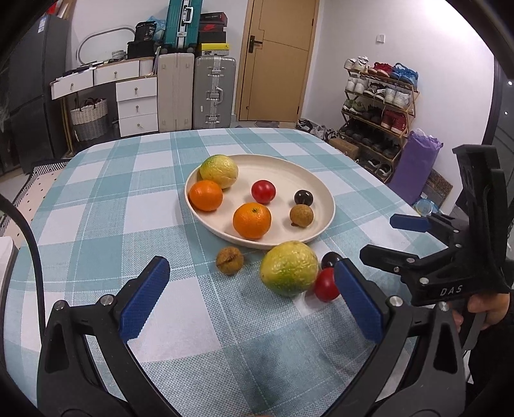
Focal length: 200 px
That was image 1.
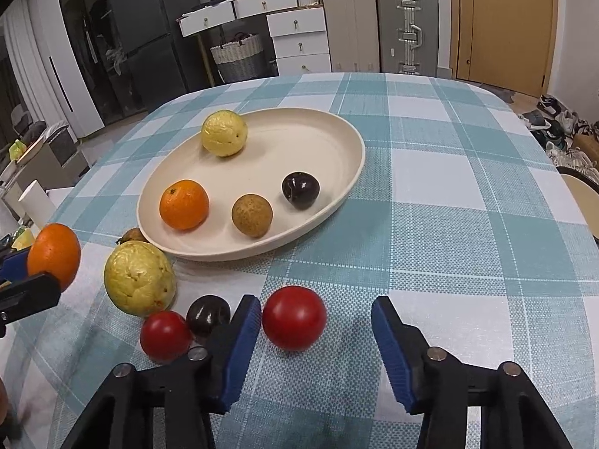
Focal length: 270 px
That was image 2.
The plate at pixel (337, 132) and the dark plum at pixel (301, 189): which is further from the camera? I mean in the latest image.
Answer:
The plate is deeper.
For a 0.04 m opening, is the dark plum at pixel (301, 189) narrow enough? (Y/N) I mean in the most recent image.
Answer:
Y
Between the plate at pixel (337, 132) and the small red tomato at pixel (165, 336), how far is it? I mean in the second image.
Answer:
Looks like 0.202 m.
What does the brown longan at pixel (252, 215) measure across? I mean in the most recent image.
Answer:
I'd say 0.026 m.
